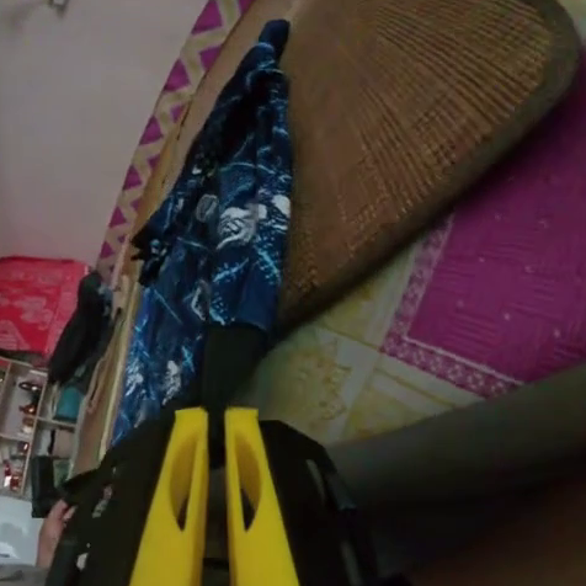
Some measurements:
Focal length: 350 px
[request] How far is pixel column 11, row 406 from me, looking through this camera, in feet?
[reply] 7.8
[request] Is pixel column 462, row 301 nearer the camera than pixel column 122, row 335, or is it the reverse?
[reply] pixel column 462, row 301
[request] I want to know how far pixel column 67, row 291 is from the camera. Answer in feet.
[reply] 9.3
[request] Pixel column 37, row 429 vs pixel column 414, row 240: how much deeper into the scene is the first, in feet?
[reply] 7.3
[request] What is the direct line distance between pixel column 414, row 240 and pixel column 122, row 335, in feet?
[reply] 3.2
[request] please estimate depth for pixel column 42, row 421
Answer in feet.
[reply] 8.1
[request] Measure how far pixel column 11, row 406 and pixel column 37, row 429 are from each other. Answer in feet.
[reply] 1.1
